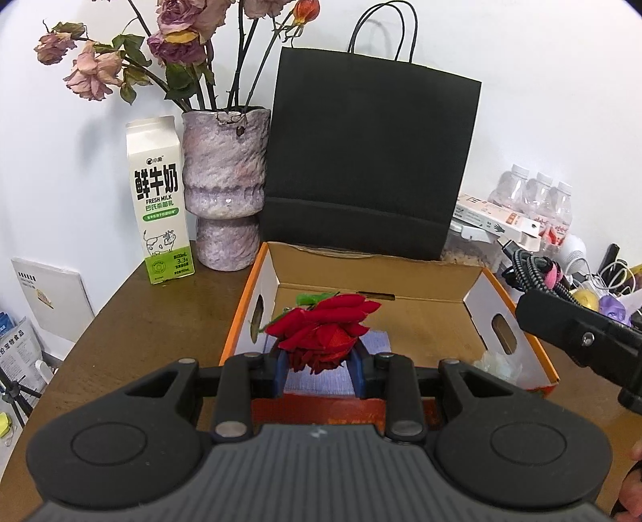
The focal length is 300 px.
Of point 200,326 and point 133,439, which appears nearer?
point 133,439

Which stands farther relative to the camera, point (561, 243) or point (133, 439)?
point (561, 243)

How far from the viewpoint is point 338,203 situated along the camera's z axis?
1.261 feet

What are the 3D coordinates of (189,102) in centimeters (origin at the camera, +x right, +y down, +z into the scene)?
(-17.3, -22.0, 32.7)

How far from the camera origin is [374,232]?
398mm

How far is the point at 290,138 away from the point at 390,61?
0.520 feet

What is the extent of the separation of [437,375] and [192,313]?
1.107 feet

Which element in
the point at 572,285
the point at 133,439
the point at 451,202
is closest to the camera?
the point at 133,439

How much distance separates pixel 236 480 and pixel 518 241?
1.421 ft

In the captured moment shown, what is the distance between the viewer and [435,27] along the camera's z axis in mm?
329

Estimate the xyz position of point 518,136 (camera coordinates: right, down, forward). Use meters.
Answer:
(0.349, -0.231, 0.405)

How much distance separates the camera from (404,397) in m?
0.07

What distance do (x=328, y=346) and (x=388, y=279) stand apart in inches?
12.23

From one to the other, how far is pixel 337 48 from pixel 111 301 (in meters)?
0.50

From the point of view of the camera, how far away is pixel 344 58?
293mm

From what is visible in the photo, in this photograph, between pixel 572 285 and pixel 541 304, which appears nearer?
pixel 541 304

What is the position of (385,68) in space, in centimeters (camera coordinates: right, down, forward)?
(7.8, -23.8, 29.3)

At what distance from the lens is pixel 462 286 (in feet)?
1.39

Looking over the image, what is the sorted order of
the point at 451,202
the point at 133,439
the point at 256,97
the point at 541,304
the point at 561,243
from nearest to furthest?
the point at 133,439 < the point at 541,304 < the point at 451,202 < the point at 256,97 < the point at 561,243

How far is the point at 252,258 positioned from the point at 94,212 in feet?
1.38

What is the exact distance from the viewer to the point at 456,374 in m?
0.09

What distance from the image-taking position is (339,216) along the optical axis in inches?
15.43

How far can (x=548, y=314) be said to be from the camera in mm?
95
